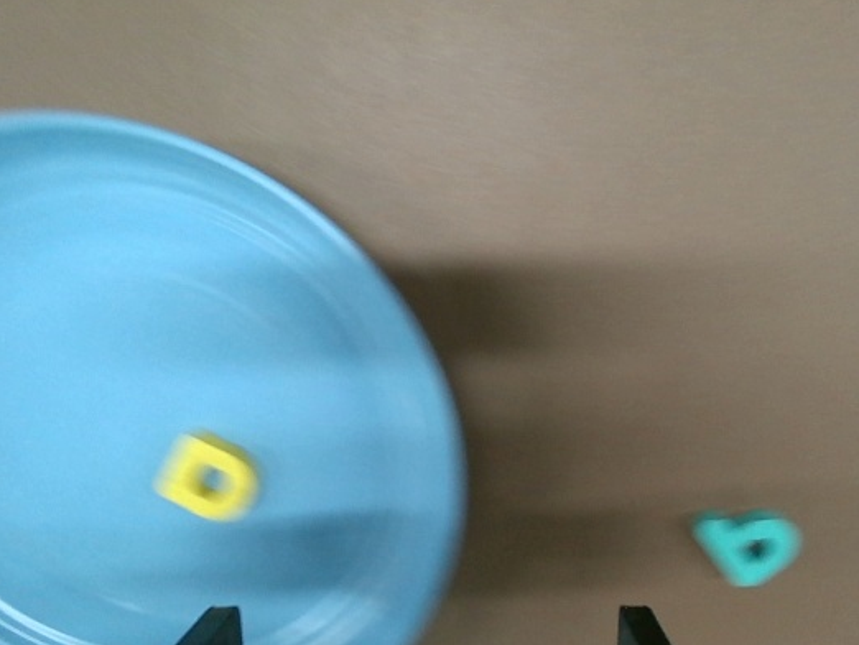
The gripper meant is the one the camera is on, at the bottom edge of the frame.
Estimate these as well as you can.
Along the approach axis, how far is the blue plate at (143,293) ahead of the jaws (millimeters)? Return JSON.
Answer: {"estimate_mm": 30}
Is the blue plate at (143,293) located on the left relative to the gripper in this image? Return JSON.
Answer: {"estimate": true}
